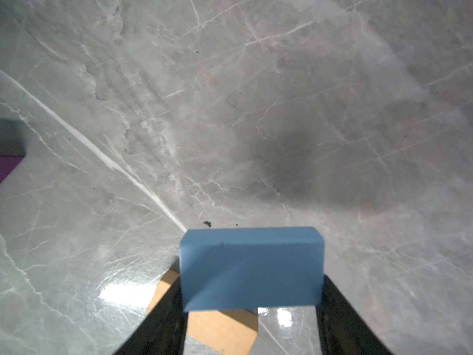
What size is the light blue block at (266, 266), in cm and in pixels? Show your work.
Actual span: about 5.9 cm
Edges: (180, 271), (323, 264)
Span in pixels = sqrt((323 - 180)^2 + (271 - 264)^2) = 143 px
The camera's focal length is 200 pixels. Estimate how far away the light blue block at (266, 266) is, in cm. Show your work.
Distance from the camera = focal length * actual span / span in pixels = 200 * 5.9 / 143 = 8.3 cm
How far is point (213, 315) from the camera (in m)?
0.14
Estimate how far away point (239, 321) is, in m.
0.14
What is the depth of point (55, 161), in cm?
14.7
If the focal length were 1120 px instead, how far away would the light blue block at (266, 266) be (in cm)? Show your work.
Distance from the camera = focal length * actual span / span in pixels = 1120 * 5.9 / 143 = 46.2 cm
